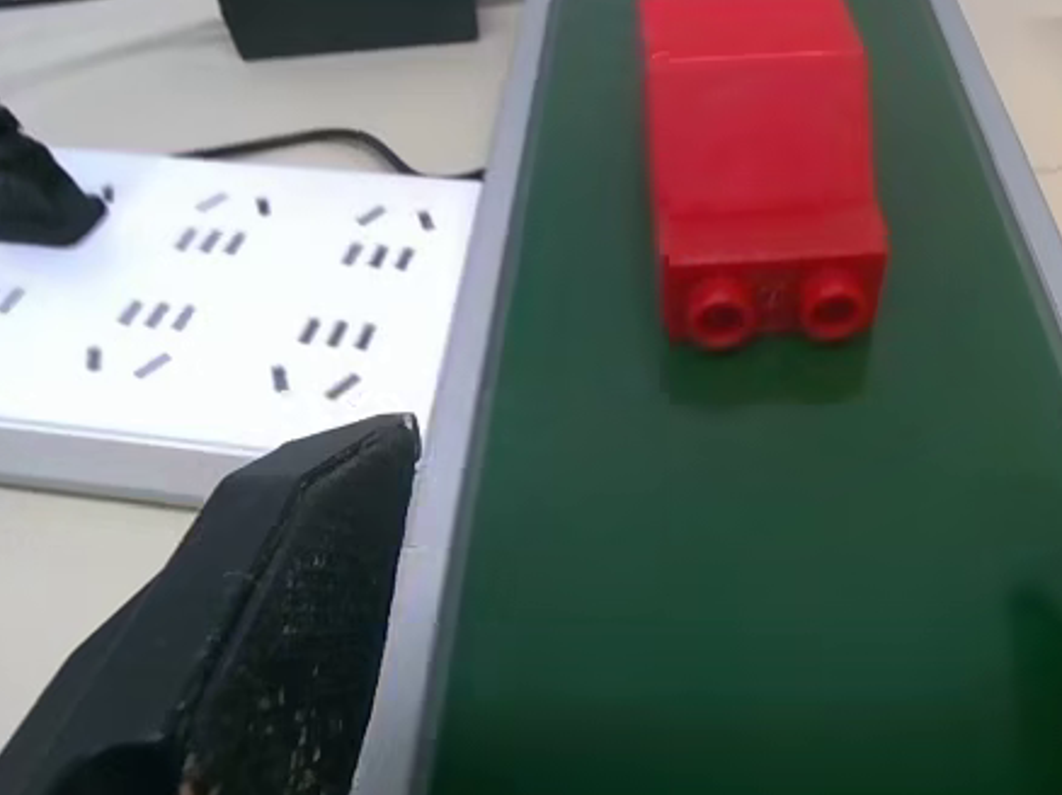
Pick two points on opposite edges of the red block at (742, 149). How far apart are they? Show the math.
Actual size ≈ 3.1 cm
Opposite edges: (650, 157), (872, 139)
Apparent size = √((872 - 650)² + (157 - 139)²) = 223 px
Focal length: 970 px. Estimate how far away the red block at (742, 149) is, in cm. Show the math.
Depth = focal length · actual size / apparent size = 970 · 3.1 / 223 = 13.5 cm
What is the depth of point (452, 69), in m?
0.338
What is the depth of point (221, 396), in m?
0.195
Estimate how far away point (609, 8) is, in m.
0.196
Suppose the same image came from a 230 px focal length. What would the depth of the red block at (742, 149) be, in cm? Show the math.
Depth = focal length · actual size / apparent size = 230 · 3.1 / 223 = 3.2 cm
